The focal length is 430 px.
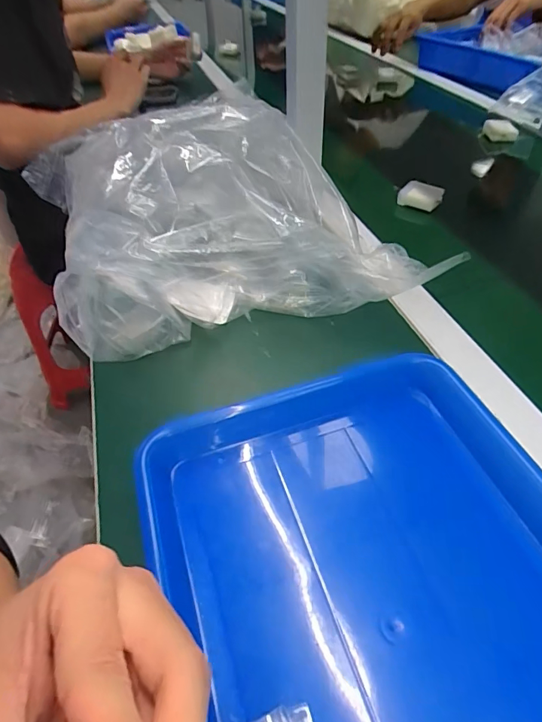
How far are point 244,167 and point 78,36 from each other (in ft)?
4.63

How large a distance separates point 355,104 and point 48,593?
71.18 inches

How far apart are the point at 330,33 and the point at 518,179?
34.47 inches

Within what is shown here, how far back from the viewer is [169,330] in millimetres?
412

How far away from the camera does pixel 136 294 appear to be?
387 mm

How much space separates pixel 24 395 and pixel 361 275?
46.25 inches

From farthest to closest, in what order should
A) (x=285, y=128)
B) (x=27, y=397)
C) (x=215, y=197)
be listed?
(x=27, y=397)
(x=285, y=128)
(x=215, y=197)

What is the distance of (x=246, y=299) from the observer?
0.43 metres

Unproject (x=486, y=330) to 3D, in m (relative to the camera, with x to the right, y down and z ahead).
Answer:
(0.233, -0.033, 0.469)

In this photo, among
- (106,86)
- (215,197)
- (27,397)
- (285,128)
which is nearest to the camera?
(215,197)

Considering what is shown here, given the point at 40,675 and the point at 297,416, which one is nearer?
the point at 40,675

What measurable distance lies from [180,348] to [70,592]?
0.29 metres

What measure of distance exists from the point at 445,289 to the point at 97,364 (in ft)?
1.18

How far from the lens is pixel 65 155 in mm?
670

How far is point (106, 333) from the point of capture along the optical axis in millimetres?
407

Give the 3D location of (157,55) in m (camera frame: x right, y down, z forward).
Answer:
(-0.268, -0.720, 1.021)

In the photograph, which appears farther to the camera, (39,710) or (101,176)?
(101,176)

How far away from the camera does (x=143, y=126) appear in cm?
56.2

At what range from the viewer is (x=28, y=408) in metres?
1.21

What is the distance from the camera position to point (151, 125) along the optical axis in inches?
22.34

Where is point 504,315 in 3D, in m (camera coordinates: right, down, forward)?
(0.246, -0.048, 0.458)

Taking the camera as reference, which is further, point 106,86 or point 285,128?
point 106,86

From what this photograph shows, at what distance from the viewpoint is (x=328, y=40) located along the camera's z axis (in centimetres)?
136.8
